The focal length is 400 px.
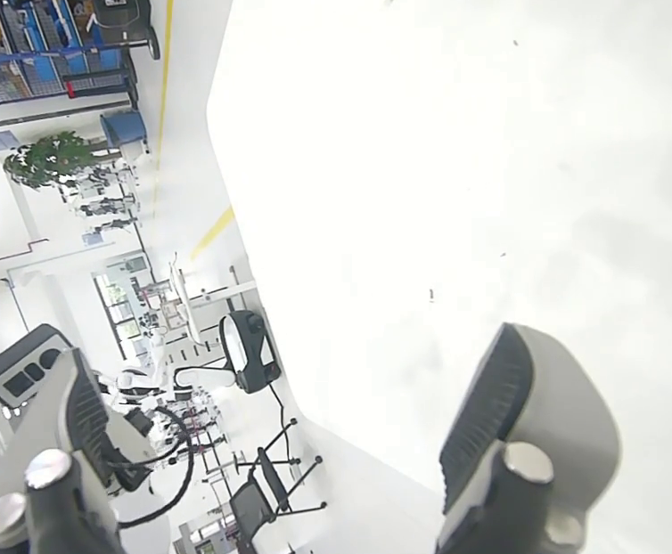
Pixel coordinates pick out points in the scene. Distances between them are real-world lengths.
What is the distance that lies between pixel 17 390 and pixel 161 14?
12.001 ft

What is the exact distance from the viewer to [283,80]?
44.0 centimetres

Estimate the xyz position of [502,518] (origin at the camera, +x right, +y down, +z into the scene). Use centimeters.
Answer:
(2.6, 3.9, 6.3)

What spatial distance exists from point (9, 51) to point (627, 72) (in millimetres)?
5130

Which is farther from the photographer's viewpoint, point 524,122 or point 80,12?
point 80,12

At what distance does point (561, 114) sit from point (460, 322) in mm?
144

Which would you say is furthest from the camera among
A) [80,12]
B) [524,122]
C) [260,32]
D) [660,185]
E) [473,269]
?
[80,12]

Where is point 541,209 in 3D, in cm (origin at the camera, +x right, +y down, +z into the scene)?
(10.6, -3.3, 23.5)

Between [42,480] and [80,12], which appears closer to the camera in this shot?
[42,480]

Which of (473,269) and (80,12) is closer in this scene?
(473,269)

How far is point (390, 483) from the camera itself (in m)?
2.090

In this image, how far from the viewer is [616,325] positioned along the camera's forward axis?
0.712 feet

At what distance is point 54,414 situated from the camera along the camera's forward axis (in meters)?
0.084

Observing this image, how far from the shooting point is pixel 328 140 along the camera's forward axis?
0.395 metres

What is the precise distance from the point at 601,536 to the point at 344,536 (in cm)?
344.4

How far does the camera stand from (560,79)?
0.703 feet

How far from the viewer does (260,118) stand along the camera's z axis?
1.695ft

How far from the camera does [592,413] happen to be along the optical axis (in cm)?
8.3

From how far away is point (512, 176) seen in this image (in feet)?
0.807

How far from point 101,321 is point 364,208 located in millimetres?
6922

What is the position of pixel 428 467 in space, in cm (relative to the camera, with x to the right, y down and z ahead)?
(9.0, 19.3, 39.5)

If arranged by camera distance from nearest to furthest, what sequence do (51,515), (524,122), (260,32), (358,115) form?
(51,515) → (524,122) → (358,115) → (260,32)

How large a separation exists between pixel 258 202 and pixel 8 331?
769.3 cm
